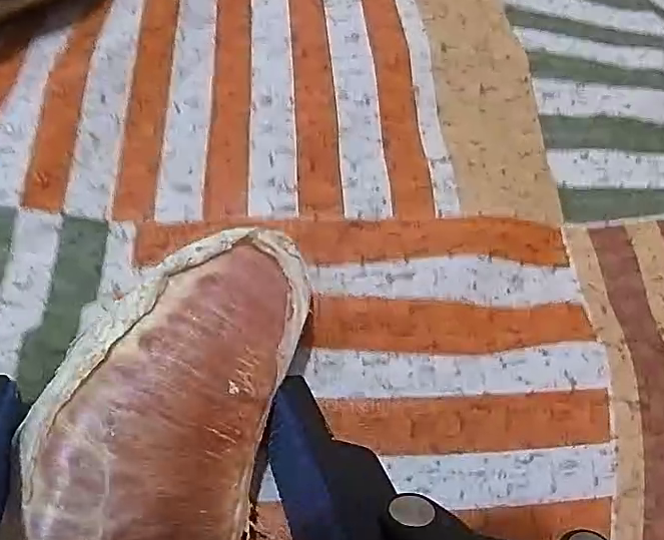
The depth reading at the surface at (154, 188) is 0.154m.
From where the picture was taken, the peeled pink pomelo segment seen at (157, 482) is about 0.092m away.
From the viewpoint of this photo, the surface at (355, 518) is 0.081m away.
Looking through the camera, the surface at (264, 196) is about 0.155m away.
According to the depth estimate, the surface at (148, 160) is 0.158m from the camera.
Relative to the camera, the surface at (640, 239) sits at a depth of 0.163m.
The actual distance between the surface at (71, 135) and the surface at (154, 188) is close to 0.029m.
